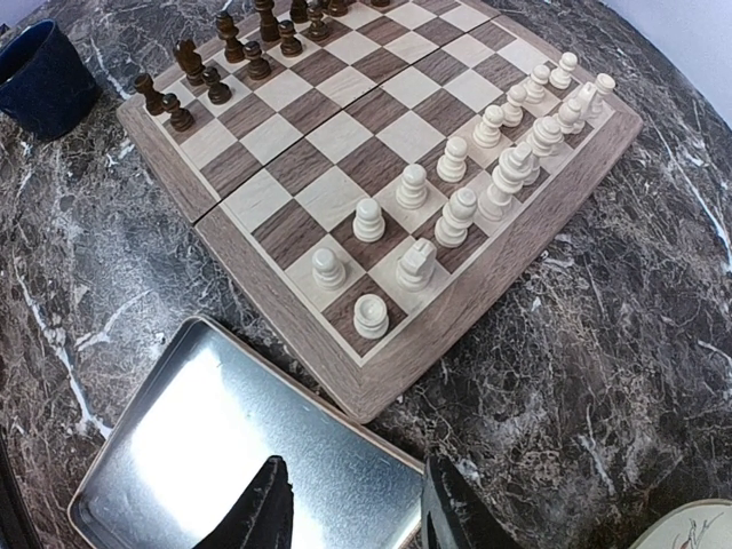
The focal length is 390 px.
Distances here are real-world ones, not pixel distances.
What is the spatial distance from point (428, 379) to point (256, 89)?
0.214 metres

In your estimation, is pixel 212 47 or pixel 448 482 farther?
pixel 212 47

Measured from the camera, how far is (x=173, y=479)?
0.190 m

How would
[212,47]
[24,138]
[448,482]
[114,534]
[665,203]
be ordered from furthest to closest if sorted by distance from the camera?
[24,138] > [212,47] > [665,203] > [114,534] > [448,482]

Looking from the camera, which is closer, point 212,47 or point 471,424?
point 471,424

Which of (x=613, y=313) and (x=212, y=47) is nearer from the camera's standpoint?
(x=613, y=313)

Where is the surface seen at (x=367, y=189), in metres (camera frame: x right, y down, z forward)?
(0.007, -0.047, 0.212)

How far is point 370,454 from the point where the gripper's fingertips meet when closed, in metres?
0.106

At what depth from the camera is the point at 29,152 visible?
0.278 m

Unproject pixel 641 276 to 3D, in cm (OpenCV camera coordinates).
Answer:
(19.0, 0.0, 21.4)

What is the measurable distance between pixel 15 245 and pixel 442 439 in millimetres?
358

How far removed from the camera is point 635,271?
21.5cm

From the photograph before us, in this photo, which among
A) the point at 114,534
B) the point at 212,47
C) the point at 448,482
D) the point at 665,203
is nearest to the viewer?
the point at 448,482

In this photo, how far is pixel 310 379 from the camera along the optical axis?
0.207m

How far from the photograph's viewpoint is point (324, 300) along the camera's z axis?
19.4 centimetres

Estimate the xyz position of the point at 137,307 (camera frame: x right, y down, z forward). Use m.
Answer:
(-0.139, 0.020, 0.224)

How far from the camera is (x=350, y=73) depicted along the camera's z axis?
0.240 metres

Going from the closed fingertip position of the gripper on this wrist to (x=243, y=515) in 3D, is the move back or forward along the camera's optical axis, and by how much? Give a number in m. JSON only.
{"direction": "back", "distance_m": 0.028}

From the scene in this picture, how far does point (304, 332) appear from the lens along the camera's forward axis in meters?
0.190

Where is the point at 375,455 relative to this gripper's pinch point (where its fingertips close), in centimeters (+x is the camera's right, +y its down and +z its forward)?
(1.0, 4.2, 9.7)

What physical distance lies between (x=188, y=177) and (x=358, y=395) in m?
0.161

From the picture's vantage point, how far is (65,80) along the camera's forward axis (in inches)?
9.66

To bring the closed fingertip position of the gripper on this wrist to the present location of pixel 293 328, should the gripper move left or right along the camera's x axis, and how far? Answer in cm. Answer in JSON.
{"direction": "left", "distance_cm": 3.1}

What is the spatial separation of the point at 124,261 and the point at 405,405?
0.203m

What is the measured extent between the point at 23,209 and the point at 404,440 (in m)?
0.356

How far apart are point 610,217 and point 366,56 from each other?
0.660 ft

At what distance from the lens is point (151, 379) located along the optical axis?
0.207 m
